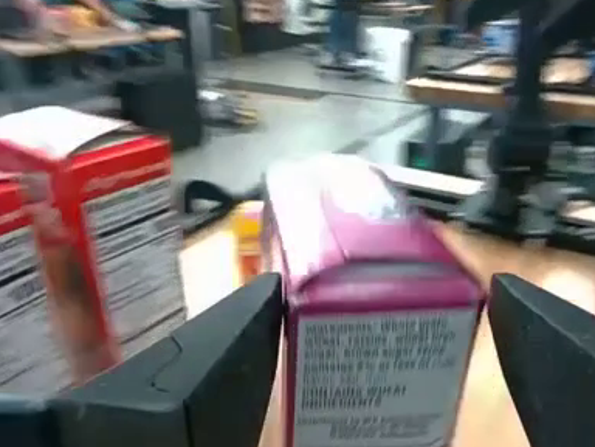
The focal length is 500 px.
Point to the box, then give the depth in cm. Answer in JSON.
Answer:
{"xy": [368, 334], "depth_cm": 9.4}

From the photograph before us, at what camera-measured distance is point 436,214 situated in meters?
0.74

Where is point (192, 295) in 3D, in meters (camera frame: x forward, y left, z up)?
(0.584, 0.116, -0.081)

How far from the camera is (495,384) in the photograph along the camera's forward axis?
17.04 inches

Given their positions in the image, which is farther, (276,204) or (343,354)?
(276,204)

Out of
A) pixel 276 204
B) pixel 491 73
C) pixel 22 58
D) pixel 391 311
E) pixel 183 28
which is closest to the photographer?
pixel 391 311

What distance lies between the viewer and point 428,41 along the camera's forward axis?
562.8 cm

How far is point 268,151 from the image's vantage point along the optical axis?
12.481 ft

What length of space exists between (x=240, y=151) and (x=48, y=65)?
4.601ft

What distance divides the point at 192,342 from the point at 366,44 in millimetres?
6137

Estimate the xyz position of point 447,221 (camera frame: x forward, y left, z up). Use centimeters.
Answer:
(72.9, -22.3, 0.3)

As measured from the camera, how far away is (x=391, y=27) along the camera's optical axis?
566.4 cm

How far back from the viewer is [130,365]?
6.7cm

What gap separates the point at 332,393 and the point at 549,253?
63.0cm

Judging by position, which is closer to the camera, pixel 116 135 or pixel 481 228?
pixel 116 135

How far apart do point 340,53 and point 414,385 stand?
6.18m

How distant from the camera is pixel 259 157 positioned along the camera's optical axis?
366.4 cm

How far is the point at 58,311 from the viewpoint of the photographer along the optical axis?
18.0cm
